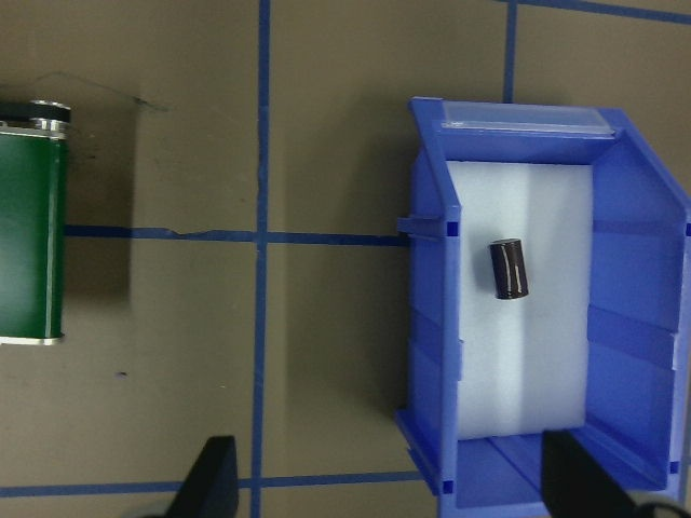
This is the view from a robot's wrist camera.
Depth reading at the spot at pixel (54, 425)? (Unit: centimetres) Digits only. 44.9
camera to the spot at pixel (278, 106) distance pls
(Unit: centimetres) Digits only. 45.4
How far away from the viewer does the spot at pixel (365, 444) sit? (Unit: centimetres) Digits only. 49.6
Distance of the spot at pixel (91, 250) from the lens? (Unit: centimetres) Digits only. 43.9
